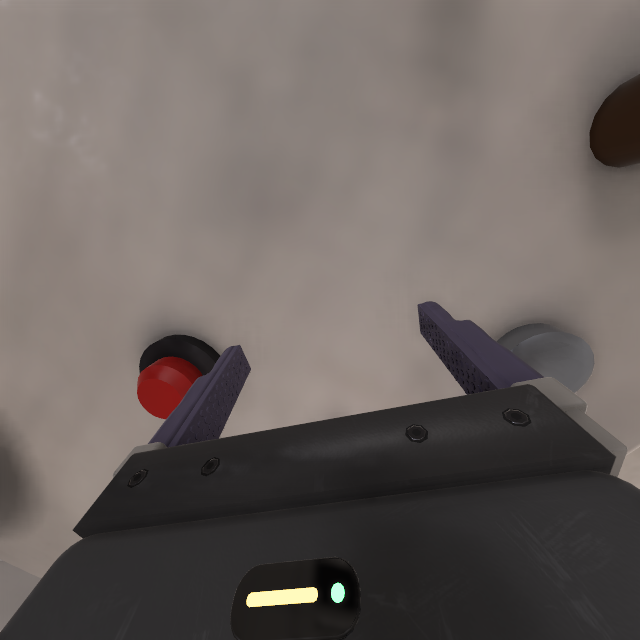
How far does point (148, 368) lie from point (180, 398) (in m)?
0.035

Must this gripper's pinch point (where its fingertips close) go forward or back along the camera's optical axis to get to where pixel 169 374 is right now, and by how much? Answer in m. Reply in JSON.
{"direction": "forward", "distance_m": 0.032}

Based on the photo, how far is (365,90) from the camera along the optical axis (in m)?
0.138

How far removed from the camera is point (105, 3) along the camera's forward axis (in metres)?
0.140

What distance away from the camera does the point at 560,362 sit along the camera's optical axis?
15.6cm

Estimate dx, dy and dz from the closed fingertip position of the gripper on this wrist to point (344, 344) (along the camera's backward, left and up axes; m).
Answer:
(-0.040, -0.014, -0.008)

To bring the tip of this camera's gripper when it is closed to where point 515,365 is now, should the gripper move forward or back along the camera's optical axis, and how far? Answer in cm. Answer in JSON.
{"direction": "back", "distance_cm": 7.2}

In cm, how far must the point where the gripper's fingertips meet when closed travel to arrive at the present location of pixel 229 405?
6.7

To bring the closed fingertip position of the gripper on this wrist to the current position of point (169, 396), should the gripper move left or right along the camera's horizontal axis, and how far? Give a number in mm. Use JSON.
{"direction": "left", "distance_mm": 121}

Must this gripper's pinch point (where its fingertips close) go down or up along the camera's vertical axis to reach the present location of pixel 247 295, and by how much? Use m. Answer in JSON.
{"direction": "up", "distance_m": 0.031}

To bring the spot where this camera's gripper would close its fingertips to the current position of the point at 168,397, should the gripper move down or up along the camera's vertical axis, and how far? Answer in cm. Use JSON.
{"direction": "down", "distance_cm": 4.8}

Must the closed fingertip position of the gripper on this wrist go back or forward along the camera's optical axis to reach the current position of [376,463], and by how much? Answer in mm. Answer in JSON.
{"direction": "back", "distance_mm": 102}

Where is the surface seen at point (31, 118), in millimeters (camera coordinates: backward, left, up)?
(-166, 197, 138)

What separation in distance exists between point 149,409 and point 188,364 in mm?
46

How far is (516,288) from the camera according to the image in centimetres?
16.3

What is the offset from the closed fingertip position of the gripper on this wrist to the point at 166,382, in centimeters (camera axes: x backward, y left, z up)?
(-3.0, 12.0, -3.5)

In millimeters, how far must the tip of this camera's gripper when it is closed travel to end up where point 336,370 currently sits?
58

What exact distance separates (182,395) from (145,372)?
3.4 centimetres

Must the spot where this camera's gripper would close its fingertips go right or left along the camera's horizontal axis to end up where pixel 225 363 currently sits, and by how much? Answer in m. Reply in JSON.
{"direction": "left", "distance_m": 0.058}

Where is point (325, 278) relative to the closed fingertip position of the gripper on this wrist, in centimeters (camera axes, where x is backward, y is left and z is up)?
(-2.5, 0.1, 4.2)
